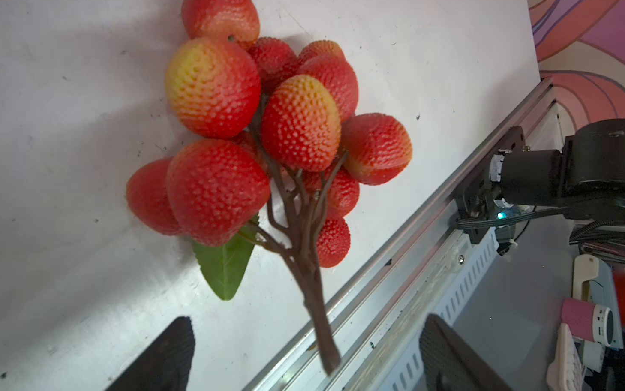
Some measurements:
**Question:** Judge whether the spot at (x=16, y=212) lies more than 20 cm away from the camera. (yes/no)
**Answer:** no

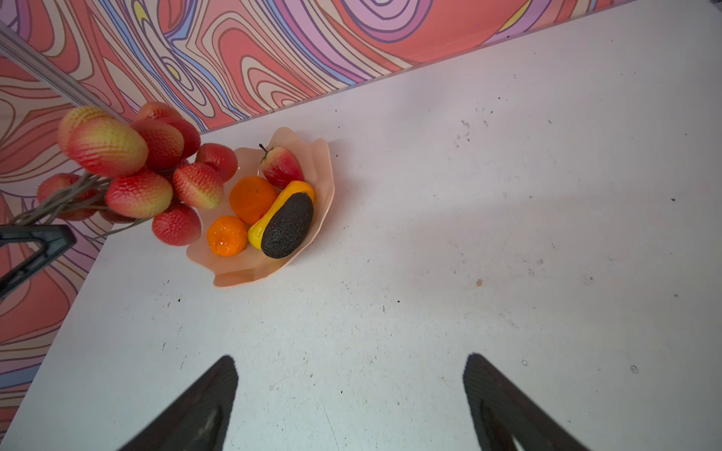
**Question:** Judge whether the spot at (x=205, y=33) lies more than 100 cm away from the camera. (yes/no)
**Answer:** no

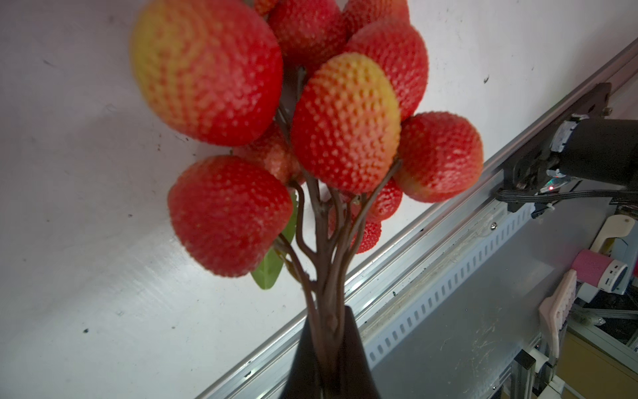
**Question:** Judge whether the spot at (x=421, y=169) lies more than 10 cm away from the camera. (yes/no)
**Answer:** no

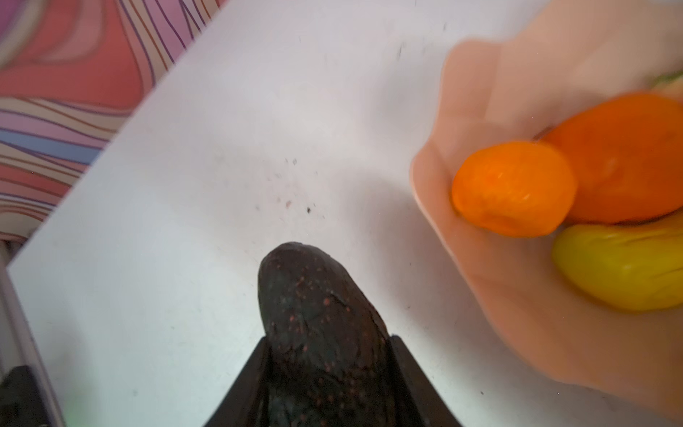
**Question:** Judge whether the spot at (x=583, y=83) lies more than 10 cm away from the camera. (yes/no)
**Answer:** yes

